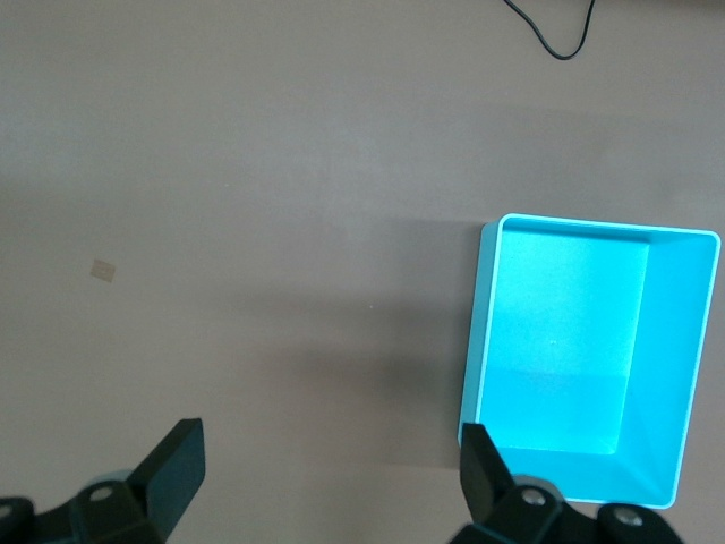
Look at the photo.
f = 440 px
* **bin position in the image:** (488, 329)
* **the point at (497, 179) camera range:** 56 centimeters
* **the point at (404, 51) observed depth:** 54 centimeters
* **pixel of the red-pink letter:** not found
